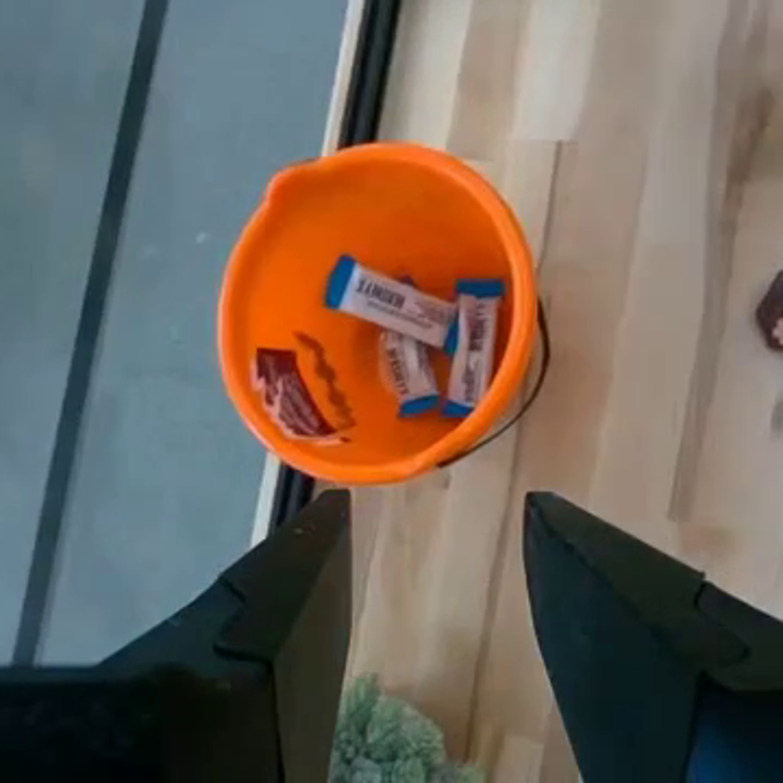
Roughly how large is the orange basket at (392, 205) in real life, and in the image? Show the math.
Actual size ≈ 16.4 cm
Opposite edges: (377, 144), (377, 481)
Size in pixels = 481 - 144 = 337 px
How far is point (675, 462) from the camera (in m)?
0.41
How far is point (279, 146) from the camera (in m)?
1.52
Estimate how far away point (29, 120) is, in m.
1.85
